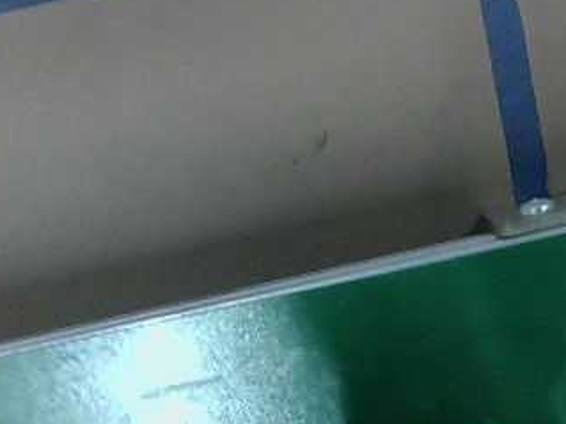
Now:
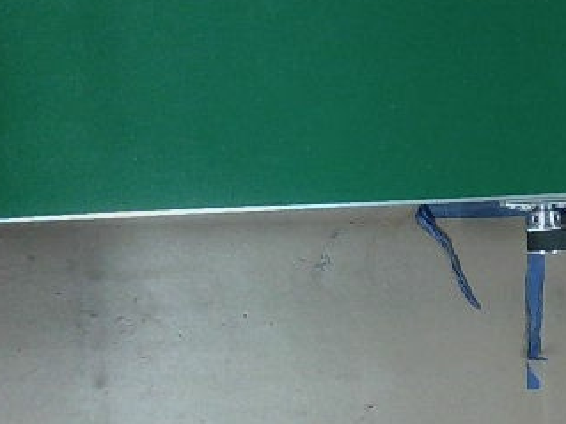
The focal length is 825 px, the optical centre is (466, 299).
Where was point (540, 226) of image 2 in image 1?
out of view
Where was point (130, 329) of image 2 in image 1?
out of view
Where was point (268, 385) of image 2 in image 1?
out of view
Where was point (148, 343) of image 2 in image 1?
out of view
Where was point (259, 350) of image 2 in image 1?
out of view
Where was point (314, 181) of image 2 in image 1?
out of view
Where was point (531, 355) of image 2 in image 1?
out of view
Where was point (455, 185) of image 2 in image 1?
out of view
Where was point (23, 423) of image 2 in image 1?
out of view
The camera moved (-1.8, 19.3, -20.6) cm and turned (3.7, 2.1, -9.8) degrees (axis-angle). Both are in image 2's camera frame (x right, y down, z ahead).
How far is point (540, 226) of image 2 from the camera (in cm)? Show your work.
In image 1: out of view, so can't triangulate
Depth by eye ≈ 40.4 cm
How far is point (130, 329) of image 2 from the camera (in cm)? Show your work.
In image 1: out of view, so can't triangulate
Depth by eye ≈ 46.1 cm
